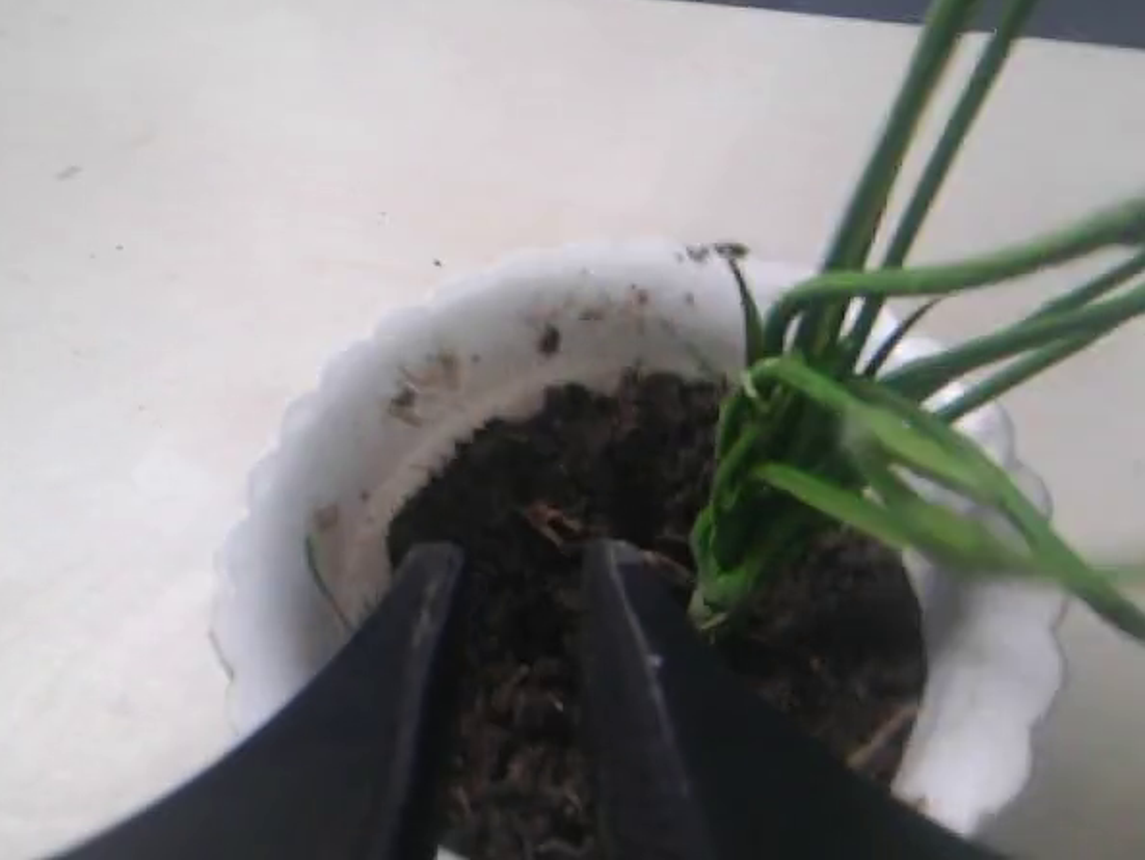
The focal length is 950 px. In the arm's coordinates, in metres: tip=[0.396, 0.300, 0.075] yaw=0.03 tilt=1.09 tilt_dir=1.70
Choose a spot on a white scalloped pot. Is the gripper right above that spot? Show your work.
White scalloped pot: pixel (457, 359)
Where the gripper would land: (574, 757)
Offset right in the picture: about -0.017 m
Offset up in the picture: about 0.066 m
Picture right, in the arm's axes = (cos(yaw), sin(yaw)) = (cos(0.03), sin(0.03)) = (1.000, 0.030)
Picture up, in the arm's axes = (-sin(yaw), cos(yaw)) = (-0.030, 1.000)
Move = offset right * picture right + offset up * picture up = -0.017 * (1.000, 0.030) + 0.066 * (-0.030, 1.000) = (-0.019, 0.065) m
Goal = tip + move = (0.396, 0.300) + (-0.019, 0.065) = (0.377, 0.365) m
Length of the move = sqrt((-0.019)^2 + 0.065^2) = 0.068 m
Lined up (within 0.02 m)? 0.068 >= 0.02, so no
